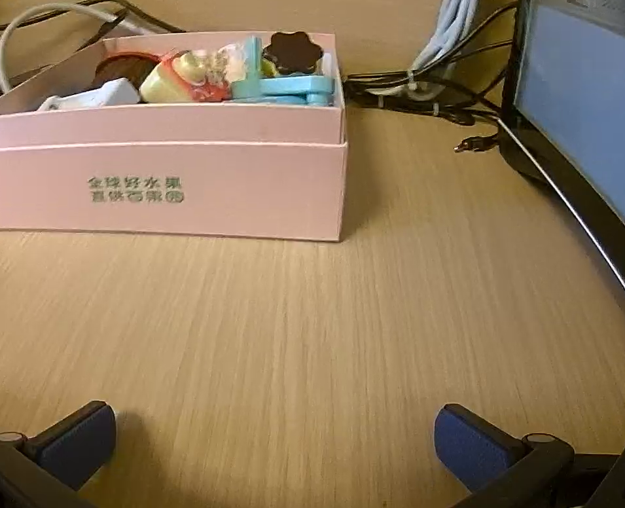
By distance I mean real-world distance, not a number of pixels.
**Question:** How far do you reckon the spot at pixel [514, 42] is from the spot at pixel [319, 438]?
**Answer:** Around 30.6 centimetres, point to point.

**Question:** Estimate how far from the lens the spot at pixel [160, 506] is.
**Answer:** The spot at pixel [160, 506] sits about 12.7 centimetres away.

**Question:** Does the camera see the spot at pixel [319, 438] at a greater distance than the spot at pixel [50, 258]?
**Answer:** no

**Question:** Tell me the distance between the camera and the spot at pixel [210, 306].
**Answer:** Its depth is about 20.1 centimetres.

**Question:** Along the viewing direction, how far away is the spot at pixel [514, 42]?
**Answer:** 31.3 centimetres or so.

